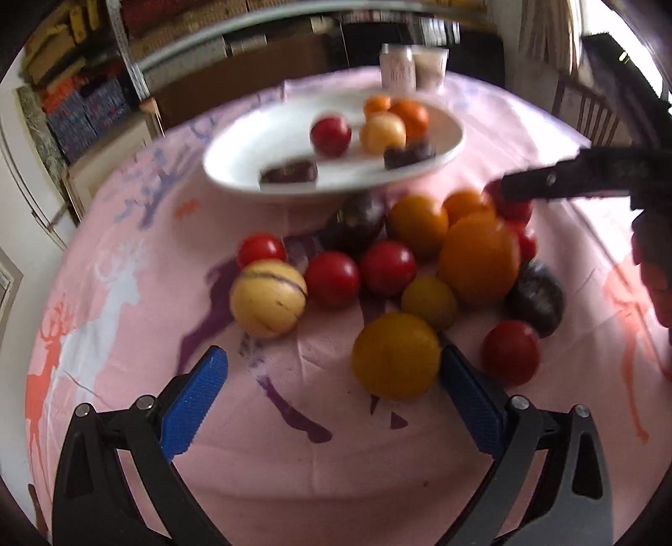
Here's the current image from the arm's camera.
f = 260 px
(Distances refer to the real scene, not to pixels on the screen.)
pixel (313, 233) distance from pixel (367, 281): 0.06 m.
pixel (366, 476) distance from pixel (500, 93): 0.62 m.
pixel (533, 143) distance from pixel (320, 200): 0.30 m.
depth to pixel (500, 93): 0.34 m.
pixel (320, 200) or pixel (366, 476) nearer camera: Pixel (366, 476).
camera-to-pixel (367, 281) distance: 0.13 m.
